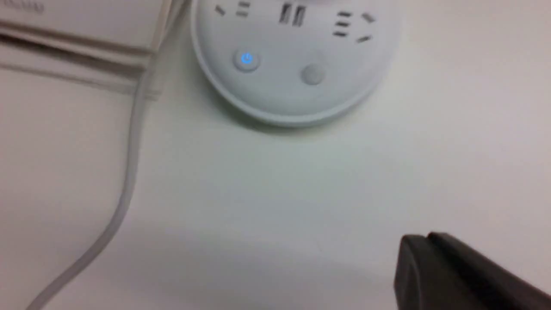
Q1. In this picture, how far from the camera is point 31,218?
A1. 28.1 cm

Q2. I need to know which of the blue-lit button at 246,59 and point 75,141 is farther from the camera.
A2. point 75,141

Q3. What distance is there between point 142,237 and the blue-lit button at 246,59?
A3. 14.1 cm

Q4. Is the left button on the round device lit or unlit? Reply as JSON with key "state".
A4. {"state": "lit"}

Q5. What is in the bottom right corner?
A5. It is a dark part of the gripper.

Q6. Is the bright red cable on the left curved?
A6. It's curved, but pale grey, not red.

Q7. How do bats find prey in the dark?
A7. Many bats use echolocation, listening for echoes of their own calls.

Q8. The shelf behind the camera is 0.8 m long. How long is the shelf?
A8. 0.8 m

